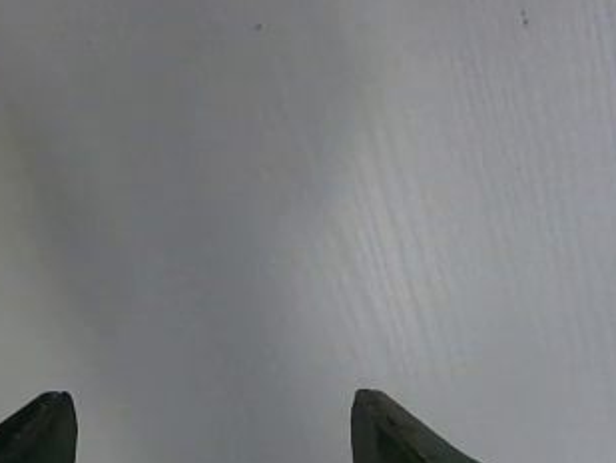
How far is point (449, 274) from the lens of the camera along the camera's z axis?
291mm

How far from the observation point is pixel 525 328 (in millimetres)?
297

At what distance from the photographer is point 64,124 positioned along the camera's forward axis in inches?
10.67

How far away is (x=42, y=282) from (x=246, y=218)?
81 millimetres

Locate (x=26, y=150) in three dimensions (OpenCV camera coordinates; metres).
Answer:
(-0.100, -0.029, 0.273)

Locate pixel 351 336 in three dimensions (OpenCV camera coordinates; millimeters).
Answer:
(16, 40, 296)

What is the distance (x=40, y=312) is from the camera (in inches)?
11.34

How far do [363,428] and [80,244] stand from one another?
174mm

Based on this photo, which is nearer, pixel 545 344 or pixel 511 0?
pixel 511 0

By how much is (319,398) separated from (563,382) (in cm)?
9.1

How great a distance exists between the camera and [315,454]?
1.008 feet

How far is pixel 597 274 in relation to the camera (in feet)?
0.961

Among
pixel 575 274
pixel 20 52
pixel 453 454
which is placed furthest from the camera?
pixel 575 274

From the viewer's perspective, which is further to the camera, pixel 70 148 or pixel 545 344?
pixel 545 344

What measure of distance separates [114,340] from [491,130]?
0.510 feet

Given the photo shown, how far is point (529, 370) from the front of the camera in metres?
0.301

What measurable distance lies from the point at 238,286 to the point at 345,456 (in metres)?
0.083

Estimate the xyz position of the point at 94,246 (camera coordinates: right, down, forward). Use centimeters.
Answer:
(-7.9, 0.5, 28.3)

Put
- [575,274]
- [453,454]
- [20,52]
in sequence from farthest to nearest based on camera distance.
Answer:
[575,274] > [20,52] > [453,454]

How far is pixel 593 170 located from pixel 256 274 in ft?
0.398

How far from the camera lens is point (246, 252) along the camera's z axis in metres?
0.286

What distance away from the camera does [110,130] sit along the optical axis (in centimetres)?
27.2

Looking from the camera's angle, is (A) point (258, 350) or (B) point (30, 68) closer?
(B) point (30, 68)
